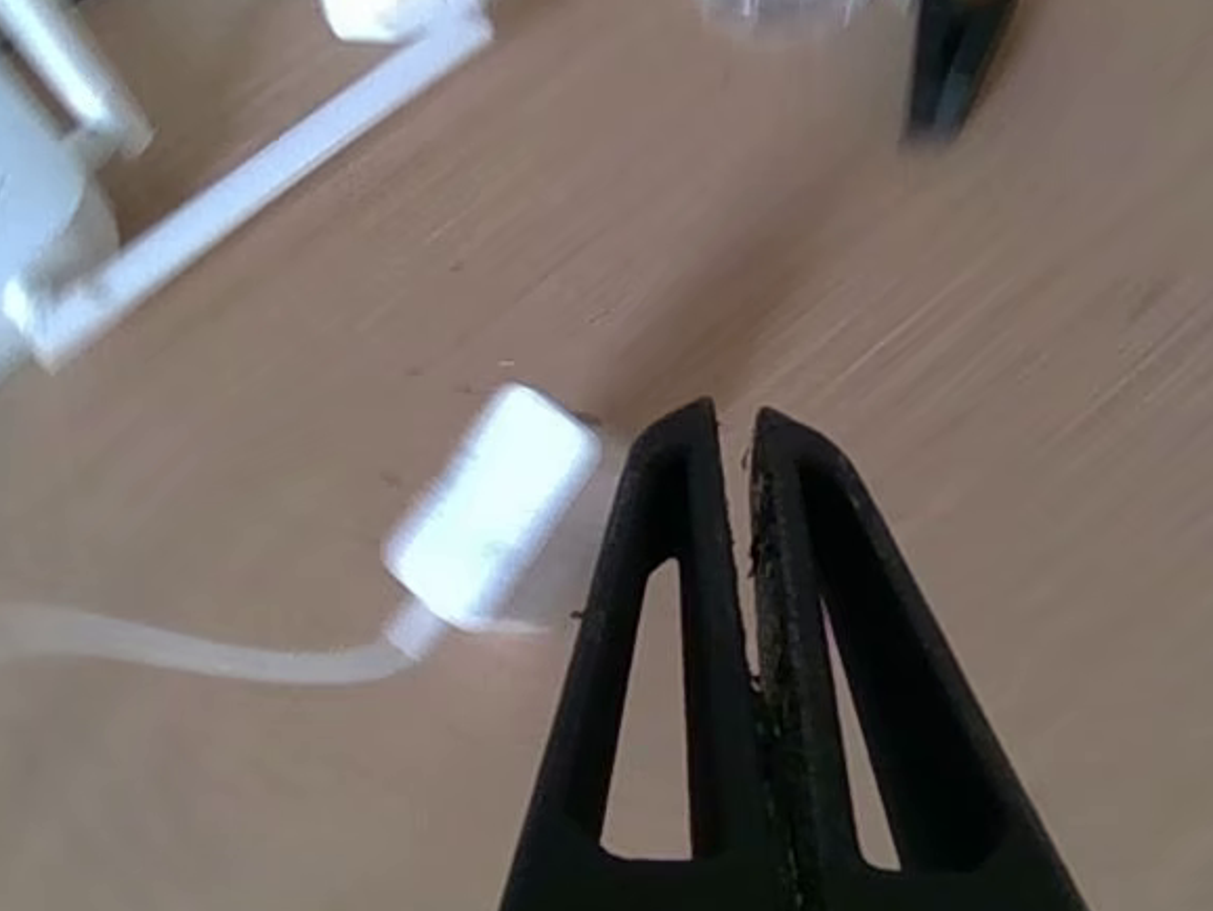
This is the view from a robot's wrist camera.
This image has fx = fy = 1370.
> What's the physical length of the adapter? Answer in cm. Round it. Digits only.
6
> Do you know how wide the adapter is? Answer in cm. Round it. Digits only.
3
